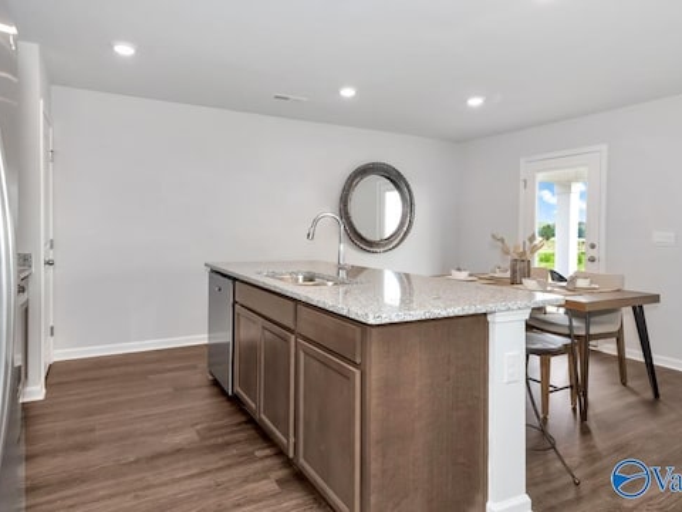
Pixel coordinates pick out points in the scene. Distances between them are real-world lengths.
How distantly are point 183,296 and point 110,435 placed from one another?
1.96 m

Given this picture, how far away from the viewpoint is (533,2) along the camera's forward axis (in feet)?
8.15

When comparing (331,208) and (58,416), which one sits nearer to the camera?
(58,416)

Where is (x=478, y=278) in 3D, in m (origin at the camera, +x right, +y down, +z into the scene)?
(1.14, 0.19, 3.87)

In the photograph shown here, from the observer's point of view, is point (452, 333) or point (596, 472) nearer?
point (452, 333)

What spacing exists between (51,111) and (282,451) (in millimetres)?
3348

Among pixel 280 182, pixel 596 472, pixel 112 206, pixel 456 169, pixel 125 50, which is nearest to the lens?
pixel 596 472

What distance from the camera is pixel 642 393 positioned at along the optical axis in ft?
11.4

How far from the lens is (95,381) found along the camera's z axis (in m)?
3.21

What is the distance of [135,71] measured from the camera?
334 cm

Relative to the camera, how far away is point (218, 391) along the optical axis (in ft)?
10.3

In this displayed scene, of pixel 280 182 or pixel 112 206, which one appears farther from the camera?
pixel 280 182

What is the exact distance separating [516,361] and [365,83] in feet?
8.83

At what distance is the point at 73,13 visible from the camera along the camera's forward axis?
2.44 metres

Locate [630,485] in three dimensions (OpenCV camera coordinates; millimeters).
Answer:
(1345, 1075, 2212)

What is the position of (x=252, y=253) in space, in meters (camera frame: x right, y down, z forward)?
(-0.95, -0.02, 4.66)

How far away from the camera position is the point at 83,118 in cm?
373

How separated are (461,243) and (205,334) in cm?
367

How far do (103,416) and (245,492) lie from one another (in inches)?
49.6

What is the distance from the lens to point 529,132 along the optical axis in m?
5.35

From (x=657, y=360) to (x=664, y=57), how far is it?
2607mm

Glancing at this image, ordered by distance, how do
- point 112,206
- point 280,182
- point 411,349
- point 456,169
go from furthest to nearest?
point 456,169 > point 280,182 > point 112,206 > point 411,349

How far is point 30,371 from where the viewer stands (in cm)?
282
